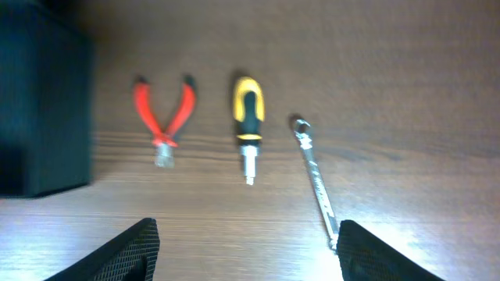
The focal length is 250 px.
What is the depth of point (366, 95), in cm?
30.1
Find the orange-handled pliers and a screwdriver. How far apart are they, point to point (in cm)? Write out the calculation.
Orange-handled pliers: pixel (164, 137), depth ≈ 29.9 cm
Screwdriver: pixel (248, 98), depth ≈ 27.6 cm
Offset across the image ≈ 10.8 cm
Depth offset = 29.9 - 27.6 = 2.3 cm
Total distance = √(offset across the image² + depth offset²) = √(10.8² + 2.3²) = 11.0 cm
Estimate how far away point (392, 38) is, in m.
0.30
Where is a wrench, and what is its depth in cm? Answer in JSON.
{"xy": [301, 125], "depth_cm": 30.0}
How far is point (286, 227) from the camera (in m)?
0.30
